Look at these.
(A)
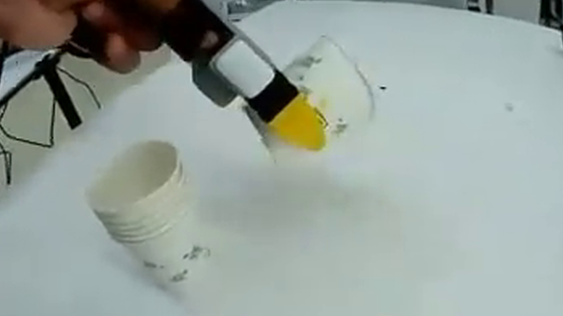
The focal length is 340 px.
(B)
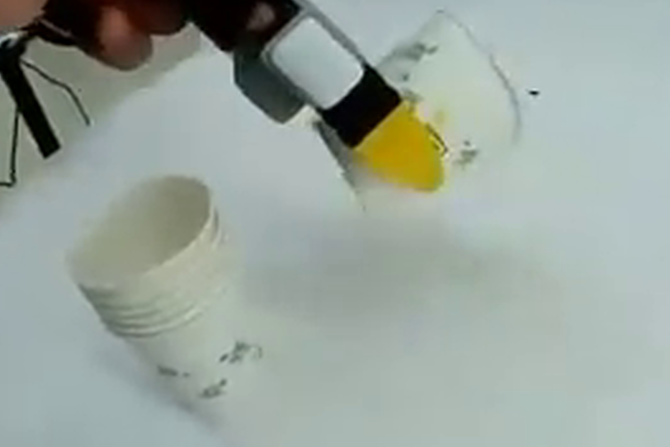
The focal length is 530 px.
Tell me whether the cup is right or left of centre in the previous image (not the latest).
left
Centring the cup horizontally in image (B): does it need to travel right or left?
right
